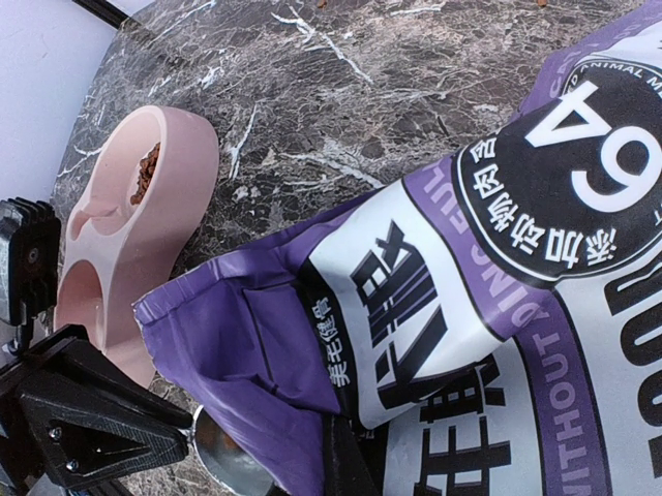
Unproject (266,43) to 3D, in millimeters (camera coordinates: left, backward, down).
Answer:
(54, -303, -199)

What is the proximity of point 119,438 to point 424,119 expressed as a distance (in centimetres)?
25.4

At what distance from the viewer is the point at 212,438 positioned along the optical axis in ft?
0.442

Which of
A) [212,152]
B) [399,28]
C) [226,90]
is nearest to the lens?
[399,28]

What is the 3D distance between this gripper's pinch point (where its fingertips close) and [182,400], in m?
0.221

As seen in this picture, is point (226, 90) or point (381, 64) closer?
point (381, 64)

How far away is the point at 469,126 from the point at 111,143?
335mm

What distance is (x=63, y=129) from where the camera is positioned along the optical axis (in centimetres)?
54.3

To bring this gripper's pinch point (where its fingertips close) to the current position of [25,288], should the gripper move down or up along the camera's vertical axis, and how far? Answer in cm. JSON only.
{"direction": "up", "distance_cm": 3.4}

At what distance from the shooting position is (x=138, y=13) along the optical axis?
1.686 feet

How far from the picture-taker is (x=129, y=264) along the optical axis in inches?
10.48

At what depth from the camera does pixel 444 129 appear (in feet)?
0.682

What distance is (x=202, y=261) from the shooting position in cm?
28.1

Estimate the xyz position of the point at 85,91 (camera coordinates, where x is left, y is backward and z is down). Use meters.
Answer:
(0.483, -0.566, -0.322)

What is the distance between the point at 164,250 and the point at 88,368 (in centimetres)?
15.7

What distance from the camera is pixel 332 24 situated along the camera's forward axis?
27.0cm

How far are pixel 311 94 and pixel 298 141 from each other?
1.65 inches

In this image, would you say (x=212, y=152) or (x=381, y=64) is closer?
(x=381, y=64)

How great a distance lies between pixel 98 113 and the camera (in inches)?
18.53

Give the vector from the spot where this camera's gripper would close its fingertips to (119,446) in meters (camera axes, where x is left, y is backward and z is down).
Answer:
(0.098, -0.040, 0.044)

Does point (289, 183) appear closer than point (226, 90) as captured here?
Yes

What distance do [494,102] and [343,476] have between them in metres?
0.219

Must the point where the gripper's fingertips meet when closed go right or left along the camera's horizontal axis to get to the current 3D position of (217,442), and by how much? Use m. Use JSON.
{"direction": "left", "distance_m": 0.046}

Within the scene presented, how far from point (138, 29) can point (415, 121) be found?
55.8 cm

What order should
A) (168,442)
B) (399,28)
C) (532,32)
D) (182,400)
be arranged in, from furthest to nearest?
1. (182,400)
2. (399,28)
3. (532,32)
4. (168,442)

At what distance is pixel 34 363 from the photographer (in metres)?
0.129

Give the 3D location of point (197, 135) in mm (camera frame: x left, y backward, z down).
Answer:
(108, -285, -98)
